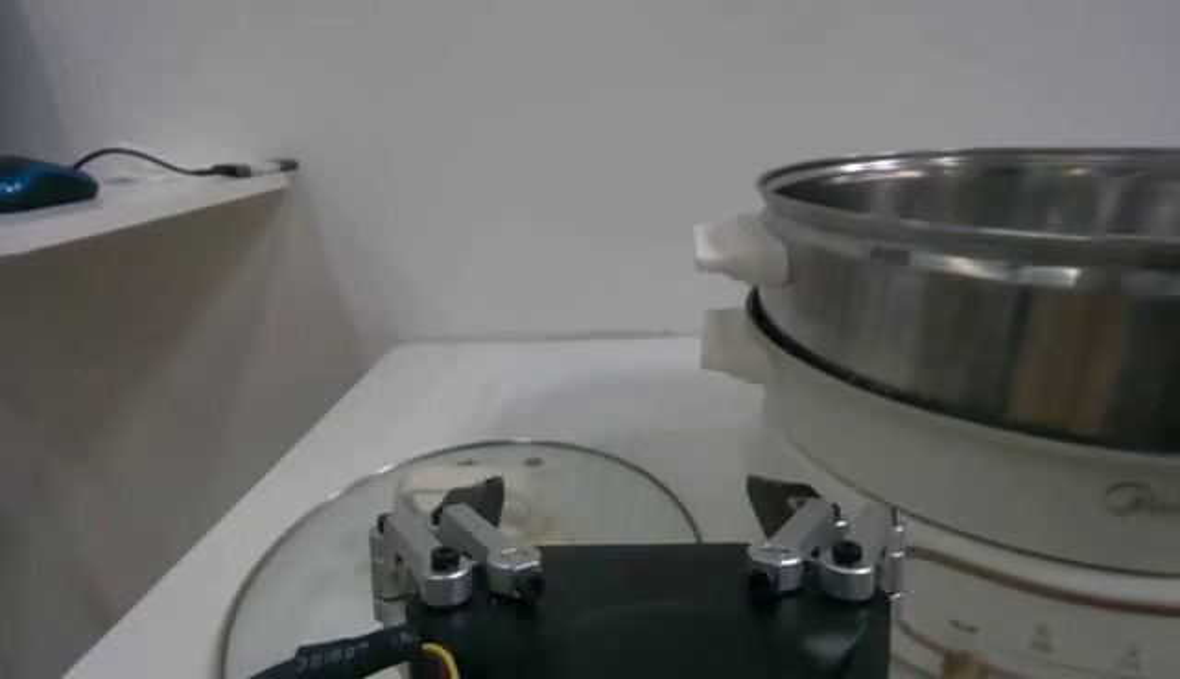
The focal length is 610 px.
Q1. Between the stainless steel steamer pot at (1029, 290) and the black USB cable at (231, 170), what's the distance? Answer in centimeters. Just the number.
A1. 70.1

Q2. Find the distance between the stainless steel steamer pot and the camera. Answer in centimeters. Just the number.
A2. 20.8

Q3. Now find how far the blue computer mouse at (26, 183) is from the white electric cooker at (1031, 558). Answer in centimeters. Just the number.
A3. 68.2

